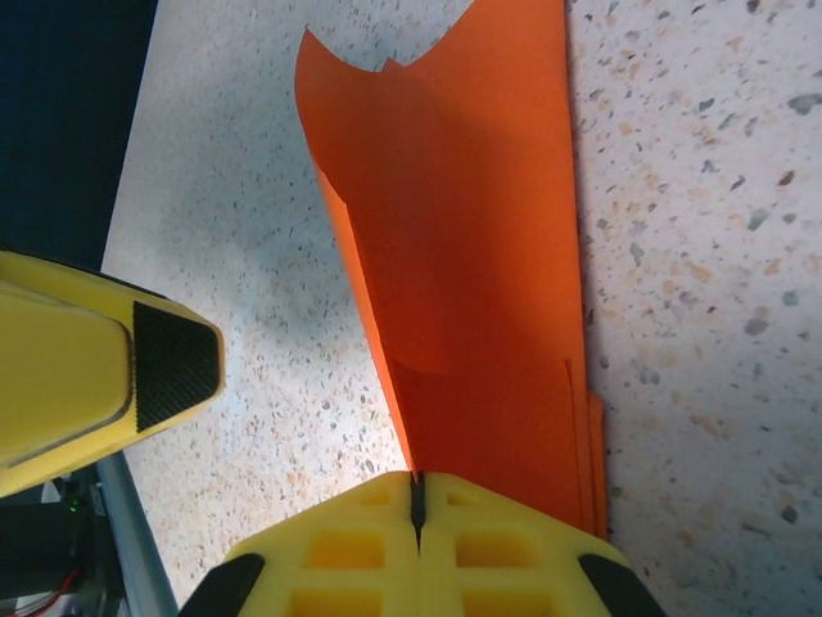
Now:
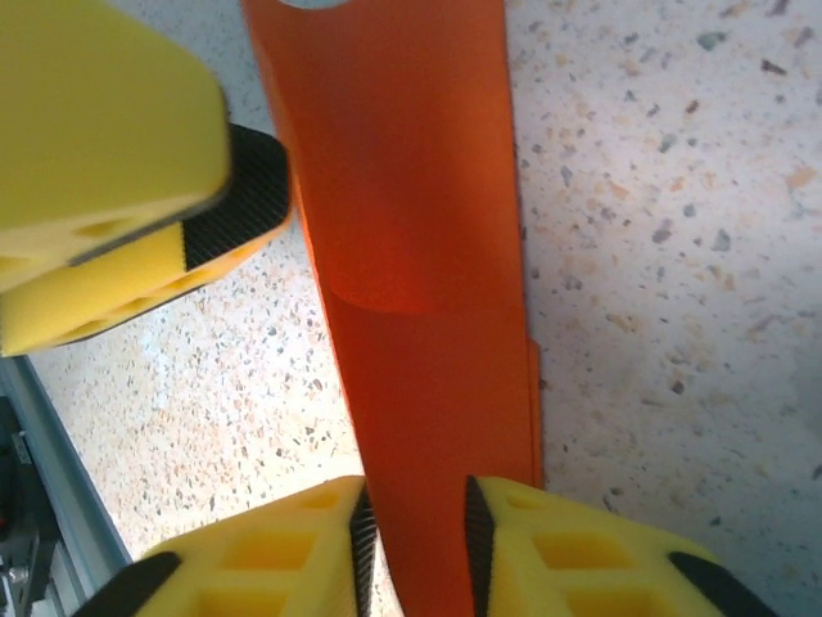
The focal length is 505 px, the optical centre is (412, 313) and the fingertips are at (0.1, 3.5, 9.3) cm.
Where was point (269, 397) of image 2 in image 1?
[321, 474]
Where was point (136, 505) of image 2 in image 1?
[193, 572]
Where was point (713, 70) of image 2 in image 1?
[809, 134]
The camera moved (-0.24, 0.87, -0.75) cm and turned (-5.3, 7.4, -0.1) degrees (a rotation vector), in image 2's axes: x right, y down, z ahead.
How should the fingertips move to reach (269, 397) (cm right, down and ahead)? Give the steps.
Match in image 1: (321, 474)
Lens distortion: small
With the camera's turn undone = (321, 474) rotated by (5.3, -7.4, 0.1) degrees = (255, 428)
Shift in y = 428 - 397 = 31 px
Pixels from centre = 428 - 313 = 115 px
Depth = (focal length * move down - pixels from centre * move ahead) / shift = (505 * 0.87 - 115 * (-0.75)) / 31 = (439.35 - (-86.25)) / 31 = 525.6 / 31 = 17.0 cm
Right of the camera = (x - centre x) * depth / focal length = (269 - 412) * 17.0 / 505 = -4.8 cm
Down from the camera = (y - centre y) * depth / focal length = (397 - 313) * 17.0 / 505 = 2.8 cm
Offset = (right, down, depth) - fingertips = (-4.8, 2.8, 17.0) - (0.1, 3.5, 9.3) = (-4.9, -0.7, 7.7) cm
Is that point where the fingertips would close? no
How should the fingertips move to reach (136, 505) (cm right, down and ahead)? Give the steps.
Match in image 1: (193, 572)
Lens distortion: small
With the camera's turn undone = (193, 572) rotated by (5.3, -7.4, 0.1) degrees = (122, 530)
Shift in y = 530 - 505 = 25 px
Pixels from centre = 530 - 313 = 217 px
Depth = (focal length * move down - pixels from centre * move ahead) / shift = (505 * 0.87 - 217 * (-0.75)) / 25 = (439.35 - (-162.75)) / 25 = 602.1 / 25 = 24.1 cm
Right of the camera ≈ -13.4 cm
Down from the camera ≈ 9.3 cm
Offset = (right, down, depth) - fingertips = (-13.4, 9.3, 24.1) - (0.1, 3.5, 9.3) = (-13.5, 5.8, 14.8) cm
Is that point where the fingertips would close? no
